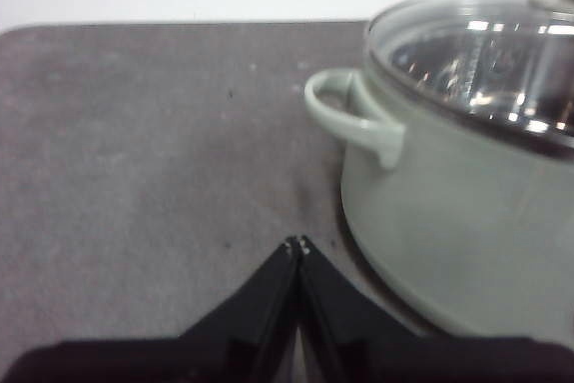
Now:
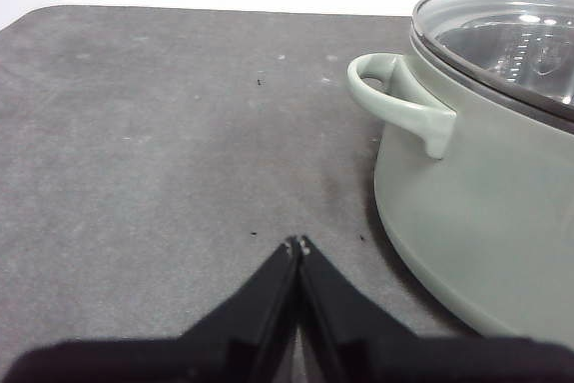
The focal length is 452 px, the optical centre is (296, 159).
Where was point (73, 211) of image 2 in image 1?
[48, 234]
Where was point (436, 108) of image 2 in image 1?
[387, 124]
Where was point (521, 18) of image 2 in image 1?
[472, 24]
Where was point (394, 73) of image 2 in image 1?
[351, 89]
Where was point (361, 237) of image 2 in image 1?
[332, 243]
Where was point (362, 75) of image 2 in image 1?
[320, 93]
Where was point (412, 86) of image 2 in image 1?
[366, 103]
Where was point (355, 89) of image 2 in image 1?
[311, 109]
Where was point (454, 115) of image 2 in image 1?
[403, 130]
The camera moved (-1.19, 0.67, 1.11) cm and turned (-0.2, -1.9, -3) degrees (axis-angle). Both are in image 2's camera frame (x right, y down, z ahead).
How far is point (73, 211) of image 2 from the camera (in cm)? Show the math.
Same point in image 1: (48, 234)
Lens distortion: small
Corrected for the turn = (48, 234) rotated by (0.2, 1.9, 3) degrees = (64, 219)
Disparity in x = 64 − 73 = -9 px, too small to triangulate
Depth ≈ 31.7 cm
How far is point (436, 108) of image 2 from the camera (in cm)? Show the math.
Same point in image 1: (387, 124)
Lens distortion: small
Corrected for the turn = (387, 124) rotated by (0.2, 1.9, 3) degrees = (404, 127)
Disparity in x = 404 − 436 = -32 px
Pixels from centre = 404 − 296 = 108 px
Depth = (focal length × move right − pixels from centre × move ahead) / disparity = (452 × (-1.19) − 108 × 1.11) / (-32) = (-537.88 − 119.88) / (-32) = -657.76 / (-32) = 20.6 cm
